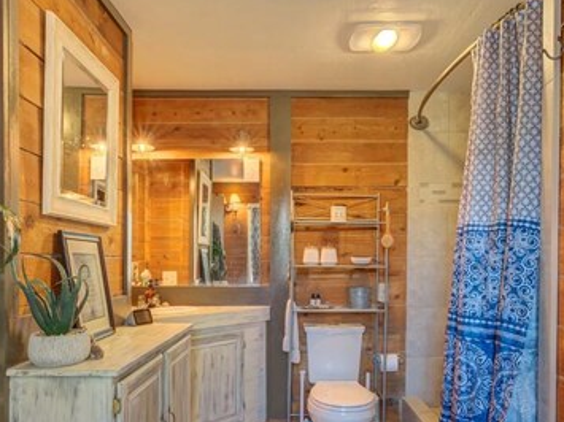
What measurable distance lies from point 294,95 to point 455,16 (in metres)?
1.19

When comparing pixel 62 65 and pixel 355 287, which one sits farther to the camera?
pixel 355 287

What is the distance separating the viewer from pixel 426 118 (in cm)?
303

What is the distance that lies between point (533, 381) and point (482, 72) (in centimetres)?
118

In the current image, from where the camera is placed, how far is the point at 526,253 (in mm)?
1399

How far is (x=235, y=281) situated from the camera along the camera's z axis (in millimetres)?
2901

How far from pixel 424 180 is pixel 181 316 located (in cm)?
190

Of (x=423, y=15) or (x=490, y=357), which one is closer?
(x=490, y=357)

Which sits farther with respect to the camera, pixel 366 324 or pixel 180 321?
pixel 366 324

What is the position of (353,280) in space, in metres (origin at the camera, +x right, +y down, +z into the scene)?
(0.51, 0.50, 2.96)

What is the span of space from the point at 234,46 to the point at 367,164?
1206 mm

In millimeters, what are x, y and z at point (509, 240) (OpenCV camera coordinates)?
(788, 107, 1439)

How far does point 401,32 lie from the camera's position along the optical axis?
2178 millimetres

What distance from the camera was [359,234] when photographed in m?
3.00

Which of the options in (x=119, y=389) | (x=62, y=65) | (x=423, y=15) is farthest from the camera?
(x=423, y=15)

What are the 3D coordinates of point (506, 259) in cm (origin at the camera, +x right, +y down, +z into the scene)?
(79, 17, 145)

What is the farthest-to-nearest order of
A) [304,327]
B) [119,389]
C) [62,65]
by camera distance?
[304,327] → [62,65] → [119,389]

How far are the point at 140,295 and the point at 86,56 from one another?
1535mm

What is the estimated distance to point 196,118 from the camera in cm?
305

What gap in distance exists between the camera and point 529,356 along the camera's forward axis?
4.43 ft

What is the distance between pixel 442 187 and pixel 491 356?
1.70 metres

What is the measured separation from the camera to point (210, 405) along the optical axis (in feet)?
7.96

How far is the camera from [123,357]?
55.2 inches
